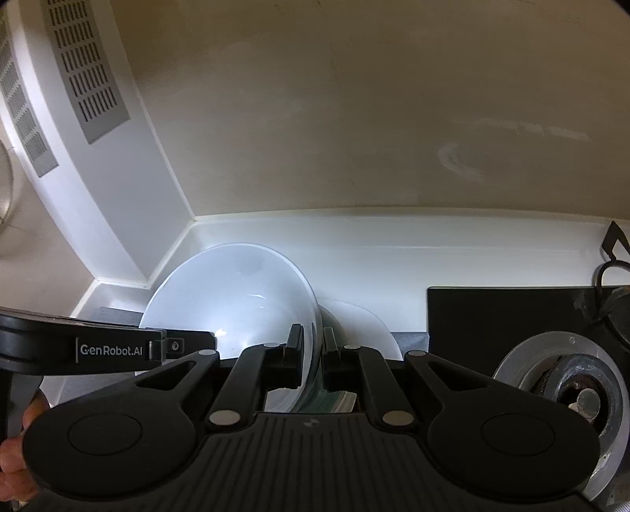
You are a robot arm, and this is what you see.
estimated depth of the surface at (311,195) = 0.388 meters.
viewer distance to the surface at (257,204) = 0.419 meters.
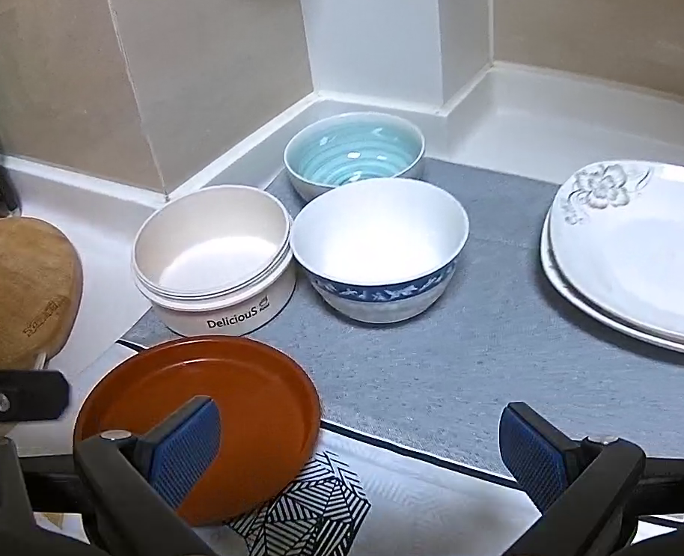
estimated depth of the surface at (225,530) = 0.262 meters.
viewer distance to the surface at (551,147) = 0.542 meters.
